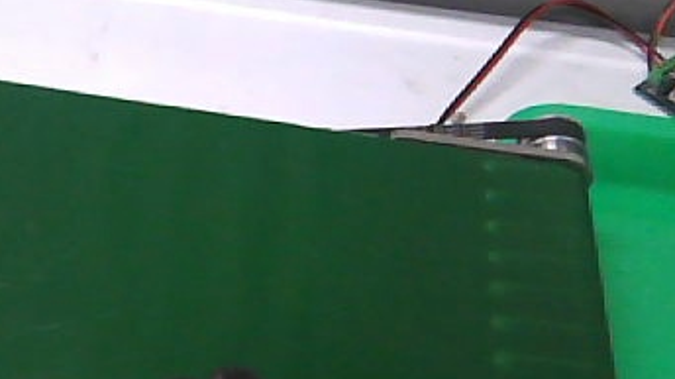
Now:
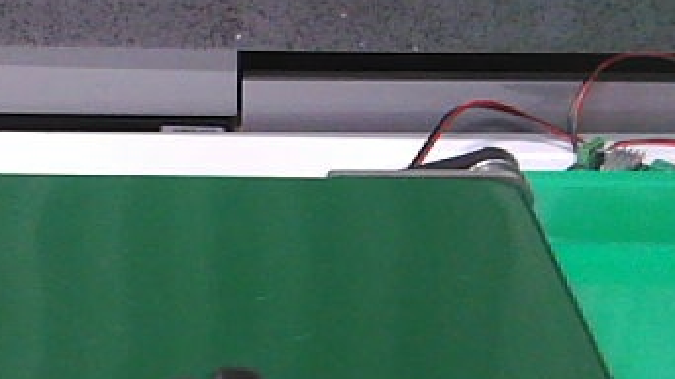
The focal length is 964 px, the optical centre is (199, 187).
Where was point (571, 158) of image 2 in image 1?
[645, 71]
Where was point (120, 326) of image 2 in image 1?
[181, 307]
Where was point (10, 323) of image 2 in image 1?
[82, 289]
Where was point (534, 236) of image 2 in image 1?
[583, 241]
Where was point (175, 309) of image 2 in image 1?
[233, 291]
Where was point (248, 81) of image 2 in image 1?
out of view
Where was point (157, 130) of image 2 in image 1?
out of view
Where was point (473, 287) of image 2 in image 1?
[513, 300]
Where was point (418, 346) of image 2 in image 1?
[451, 367]
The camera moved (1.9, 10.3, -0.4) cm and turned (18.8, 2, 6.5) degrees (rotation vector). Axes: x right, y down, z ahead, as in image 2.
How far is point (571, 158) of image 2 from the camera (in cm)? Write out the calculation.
Match in image 1: (645, 71)
Lens distortion: small
Without the rotation = (645, 71) rotated by (-18.8, -2, -6.5) degrees = (609, 341)
Shift in y = 341 - 158 = 183 px
Pixels from centre = 341 - 187 = 154 px
Depth = (focal length · move down - pixels from centre · move ahead) / shift = (964 · 10.3 - 154 · (-0.4)) / 183 = (9929.2 - (-61.6)) / 183 = 9990.8 / 183 = 54.6 cm
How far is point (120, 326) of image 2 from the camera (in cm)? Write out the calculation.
Match in image 1: (181, 307)
Lens distortion: small
Without the rotation = (181, 307) rotated by (-18.8, -2, -6.5) degrees = (178, 658)
Shift in y = 658 - 326 = 332 px
Pixels from centre = 658 - 187 = 471 px
Depth = (focal length · move down - pixels from centre · move ahead) / shift = (964 · 10.3 - 471 · (-0.4)) / 332 = (9929.2 - (-188.4)) / 332 = 10117.6 / 332 = 30.5 cm
